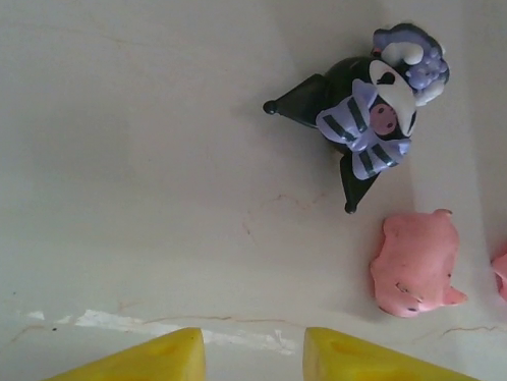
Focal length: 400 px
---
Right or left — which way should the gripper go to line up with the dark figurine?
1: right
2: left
1: right
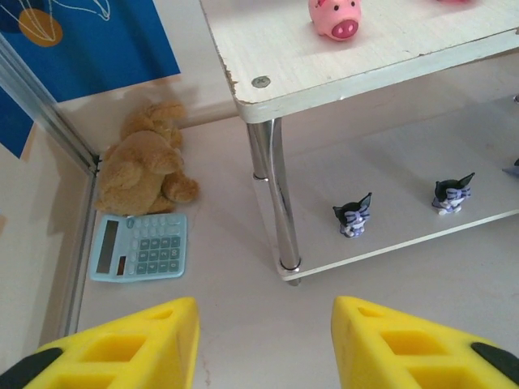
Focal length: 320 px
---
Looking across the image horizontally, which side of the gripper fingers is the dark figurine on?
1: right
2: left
1: right
